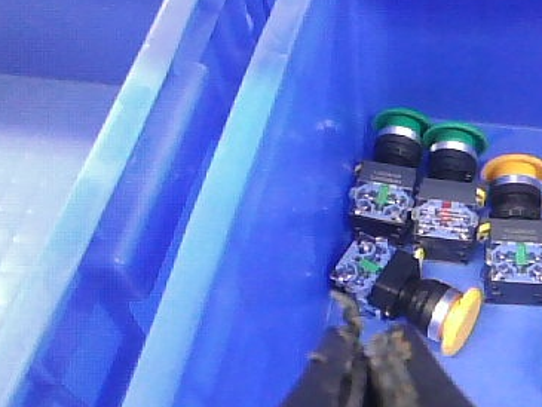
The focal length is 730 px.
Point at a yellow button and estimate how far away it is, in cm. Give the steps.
Position in the image: (461, 320)
Opposite edges: (443, 351), (479, 288)
Size in the image = √((479 - 443)² + (351 - 288)²) = 73 px
Real size ≈ 3.7 cm
Distance = focal length · real size / size in the image = 730 · 3.7 / 73 = 37.0 cm
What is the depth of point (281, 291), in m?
0.32
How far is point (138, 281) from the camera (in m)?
0.28
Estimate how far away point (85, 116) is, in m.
0.49
